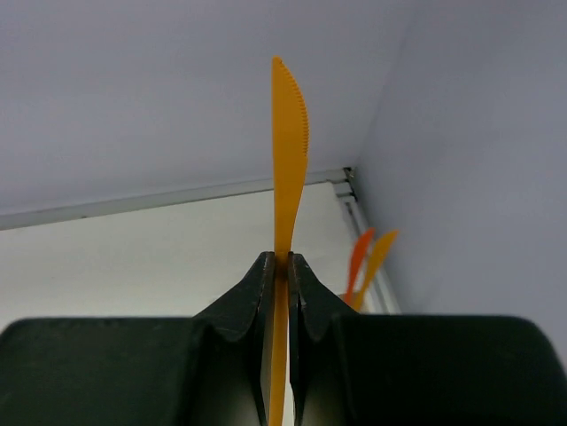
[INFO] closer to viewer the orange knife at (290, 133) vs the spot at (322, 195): the orange knife at (290, 133)
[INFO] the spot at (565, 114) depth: 25.3 centimetres
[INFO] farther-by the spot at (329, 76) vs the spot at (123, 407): 41.9 centimetres
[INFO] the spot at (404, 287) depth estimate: 52.1 centimetres
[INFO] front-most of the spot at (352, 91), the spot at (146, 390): the spot at (146, 390)
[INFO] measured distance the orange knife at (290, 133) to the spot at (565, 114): 24.5 centimetres
